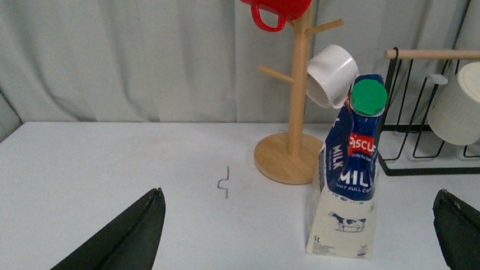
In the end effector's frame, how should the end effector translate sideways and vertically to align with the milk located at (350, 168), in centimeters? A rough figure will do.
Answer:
Right 7 cm, down 11 cm
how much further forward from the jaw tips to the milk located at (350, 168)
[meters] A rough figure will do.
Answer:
About 0.15 m
